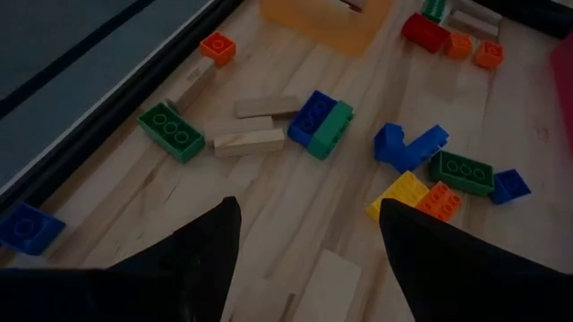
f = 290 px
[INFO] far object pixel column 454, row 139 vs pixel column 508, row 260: pixel column 454, row 139
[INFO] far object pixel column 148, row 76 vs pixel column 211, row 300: pixel column 148, row 76
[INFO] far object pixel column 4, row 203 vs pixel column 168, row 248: pixel column 4, row 203
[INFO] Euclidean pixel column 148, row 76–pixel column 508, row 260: 0.356 m
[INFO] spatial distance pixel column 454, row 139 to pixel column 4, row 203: 0.475 m
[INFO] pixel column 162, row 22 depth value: 1.538 m
